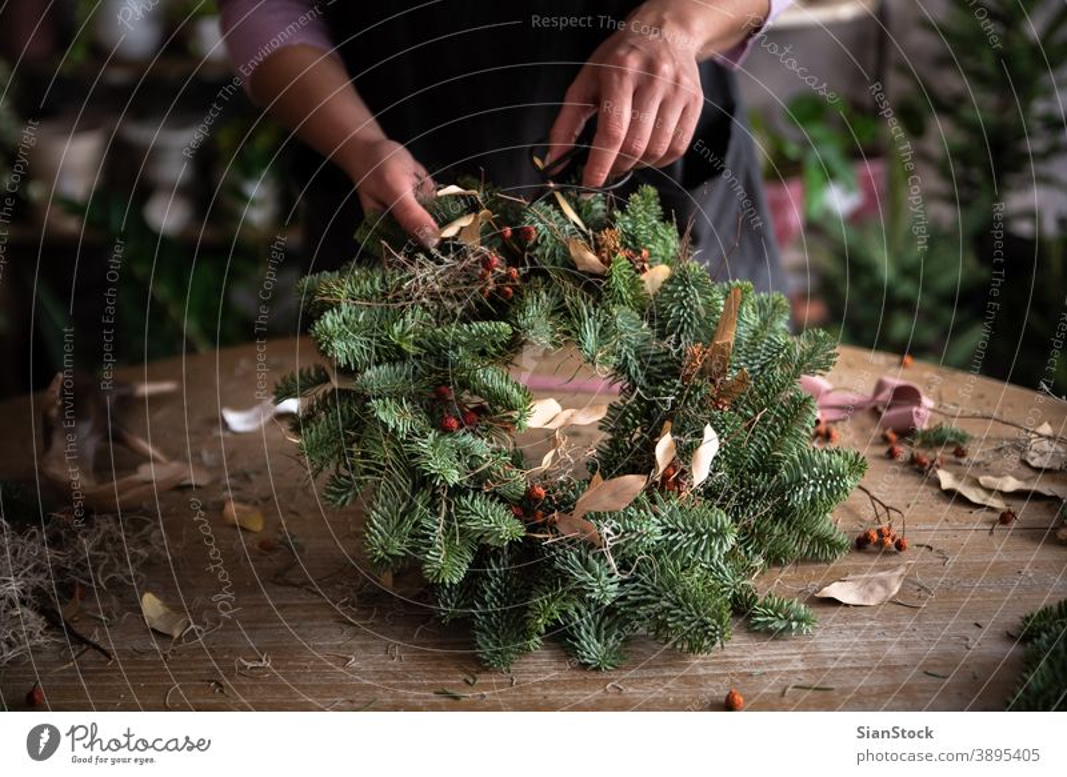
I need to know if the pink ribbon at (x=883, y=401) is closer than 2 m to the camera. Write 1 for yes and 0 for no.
1
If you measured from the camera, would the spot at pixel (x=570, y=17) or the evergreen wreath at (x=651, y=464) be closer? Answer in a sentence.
Of the two, the spot at pixel (x=570, y=17) and the evergreen wreath at (x=651, y=464), the one nearest the camera is the evergreen wreath at (x=651, y=464).
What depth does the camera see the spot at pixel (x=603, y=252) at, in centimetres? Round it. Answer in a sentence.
The spot at pixel (x=603, y=252) appears at a camera distance of 100 cm.
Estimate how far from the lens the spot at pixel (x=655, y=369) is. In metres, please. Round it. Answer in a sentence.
The estimated depth of the spot at pixel (x=655, y=369) from the camera is 0.98 m.
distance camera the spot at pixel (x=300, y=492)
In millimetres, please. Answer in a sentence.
From the viewpoint of this photo, the spot at pixel (x=300, y=492) is 1120 mm away.
